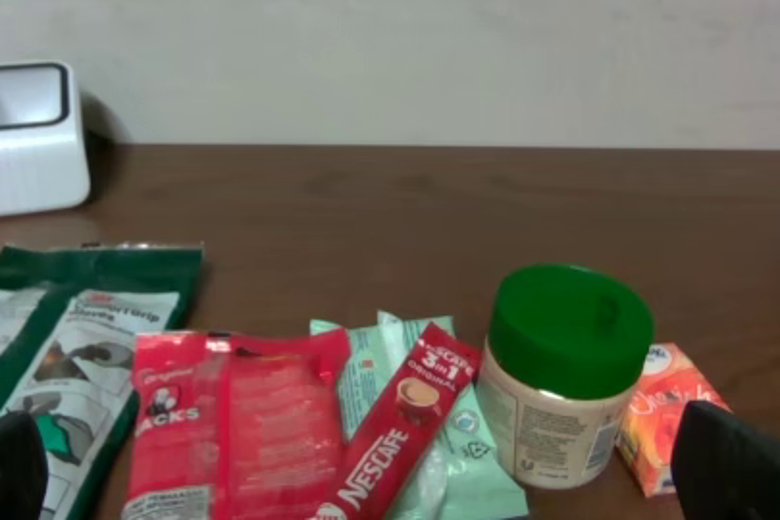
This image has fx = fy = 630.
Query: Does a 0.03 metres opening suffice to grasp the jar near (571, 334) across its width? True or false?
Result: false
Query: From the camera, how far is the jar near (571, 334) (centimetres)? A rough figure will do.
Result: I'd say 25 centimetres.
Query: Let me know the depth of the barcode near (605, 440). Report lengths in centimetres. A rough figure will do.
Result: Approximately 27 centimetres.
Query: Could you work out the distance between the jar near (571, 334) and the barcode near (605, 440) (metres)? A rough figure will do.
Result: It comes to 0.06 metres.
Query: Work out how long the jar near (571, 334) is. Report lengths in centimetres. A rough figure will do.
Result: I'd say 10 centimetres.
